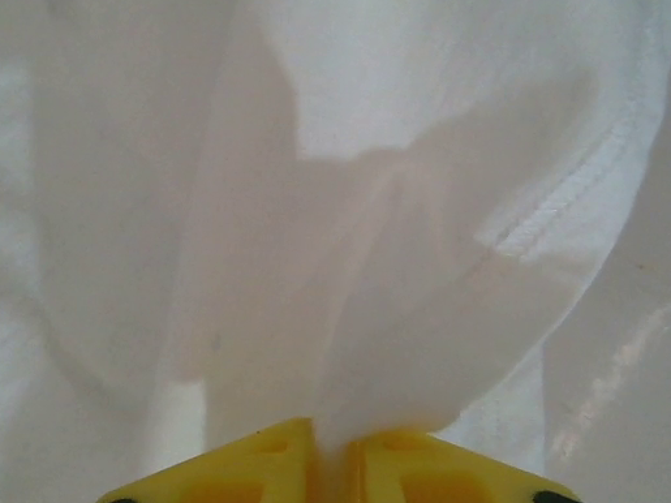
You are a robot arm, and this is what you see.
### What distance separates the t-shirt located at (431,201) from the camera?
approximately 133 mm

### How far does the camera sit from the spot at pixel (189,172)?
approximately 139 mm

### How far is the spot at pixel (147,99) from me, looking through this camera?
approximately 141 mm

### For this image, determine the depth of the spot at pixel (56,142).
approximately 139 mm

### How much distance lies between the spot at pixel (117,91) and the t-shirt located at (431,201), point to point?
approximately 92 mm

